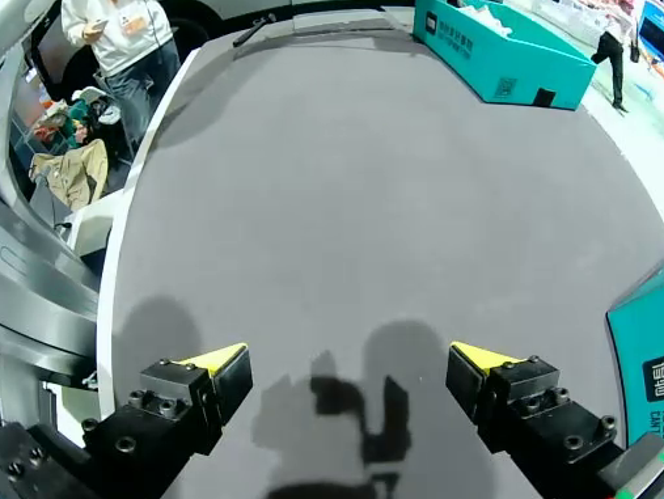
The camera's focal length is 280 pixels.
(1) Depth of the surface at (376,152) from the viewer (mm)?
Solution: 345 mm
(2) What's the as-the-crow-flies distance from the surface at (343,114) to the surface at (282,322) (mm)?
Solution: 311 mm
(3) Give the depth of the surface at (343,114) relative to the camera. Give it in mm.
Solution: 388 mm
(4) Relative to the camera, is the surface at (161,211) nearer than the surface at (135,294)?
Solution: No
(5) Compare the depth of the surface at (282,322) and the surface at (362,139). Which is farther?
Solution: The surface at (362,139)
(6) How far away does the surface at (191,84) sit from the point where this was shot (mm)?
Solution: 519 mm
(7) Compute the norm of the vector from the surface at (376,152) to the surface at (135,294). Give it in mm.
Solution: 362 mm
